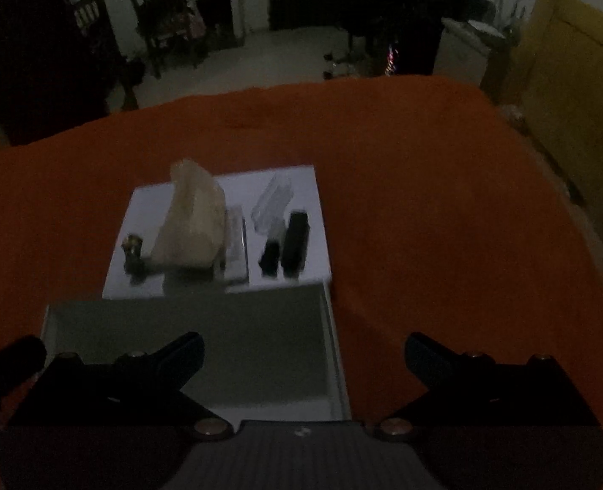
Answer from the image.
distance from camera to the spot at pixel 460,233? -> It's roughly 0.456 m from the lens.
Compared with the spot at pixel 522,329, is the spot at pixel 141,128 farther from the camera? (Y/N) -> Y
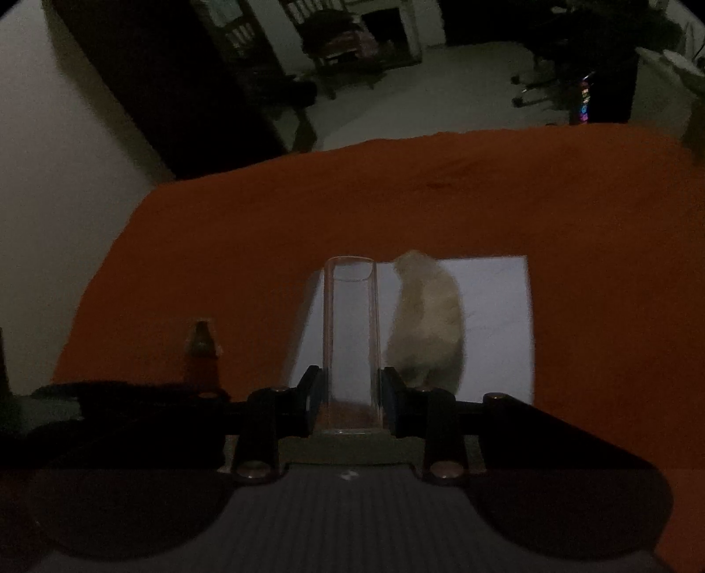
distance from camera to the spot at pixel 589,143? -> It's roughly 0.575 m from the lens.
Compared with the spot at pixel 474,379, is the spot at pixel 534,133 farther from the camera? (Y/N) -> Y
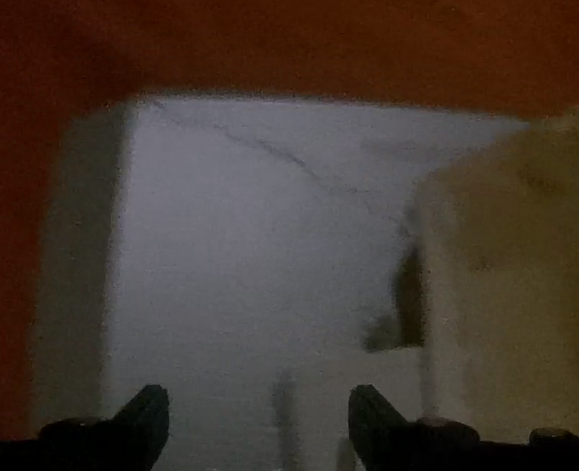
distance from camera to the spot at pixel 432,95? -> It's roughly 0.275 m from the lens.
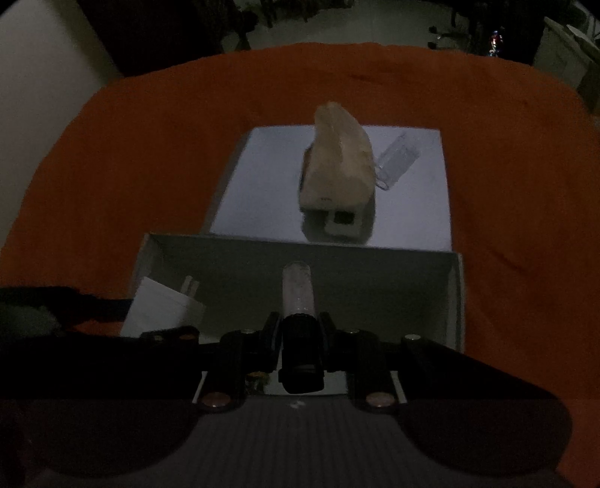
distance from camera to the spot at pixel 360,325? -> It's roughly 0.330 m from the lens.
